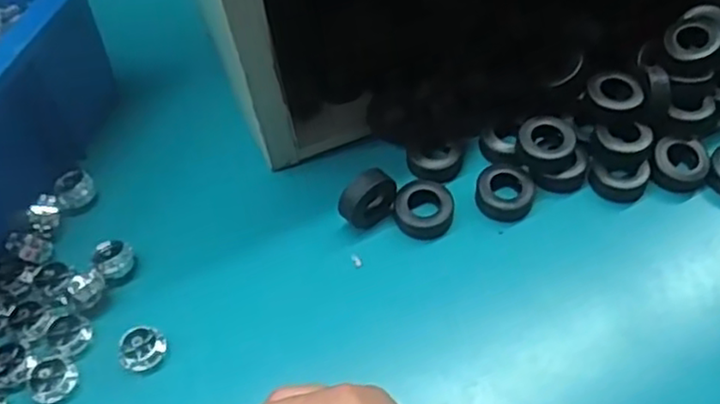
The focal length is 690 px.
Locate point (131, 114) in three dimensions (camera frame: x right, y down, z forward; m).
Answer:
(-0.170, -0.066, 0.539)

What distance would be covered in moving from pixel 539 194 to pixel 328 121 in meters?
0.156

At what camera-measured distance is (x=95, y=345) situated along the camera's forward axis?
0.411 meters

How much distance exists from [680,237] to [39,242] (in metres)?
0.408

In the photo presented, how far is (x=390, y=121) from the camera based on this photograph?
49.3cm

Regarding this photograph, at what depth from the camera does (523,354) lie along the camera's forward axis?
39.1 cm

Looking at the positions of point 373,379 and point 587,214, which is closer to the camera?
point 373,379

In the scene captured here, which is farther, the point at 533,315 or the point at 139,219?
the point at 139,219

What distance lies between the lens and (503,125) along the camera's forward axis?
0.476m

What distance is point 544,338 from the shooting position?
1.300ft

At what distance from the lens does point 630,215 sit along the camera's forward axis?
0.452 metres

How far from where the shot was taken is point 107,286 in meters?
0.433

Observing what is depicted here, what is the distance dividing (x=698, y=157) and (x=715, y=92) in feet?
0.170

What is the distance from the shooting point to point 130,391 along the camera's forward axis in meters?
0.397

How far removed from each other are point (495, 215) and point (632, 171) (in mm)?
106

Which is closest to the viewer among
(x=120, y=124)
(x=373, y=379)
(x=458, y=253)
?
(x=373, y=379)

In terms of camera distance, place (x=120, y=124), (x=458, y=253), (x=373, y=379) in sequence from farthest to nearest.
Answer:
1. (x=120, y=124)
2. (x=458, y=253)
3. (x=373, y=379)

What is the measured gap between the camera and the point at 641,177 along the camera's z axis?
1.479 ft

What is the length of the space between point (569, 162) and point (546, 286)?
9.4 centimetres

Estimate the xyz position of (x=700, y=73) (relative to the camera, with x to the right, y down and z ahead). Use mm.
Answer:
(241, -91, 469)

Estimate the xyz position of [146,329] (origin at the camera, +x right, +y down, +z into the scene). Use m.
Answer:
(-0.120, 0.072, 0.403)

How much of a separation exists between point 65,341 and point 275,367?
120mm

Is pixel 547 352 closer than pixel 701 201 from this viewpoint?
Yes
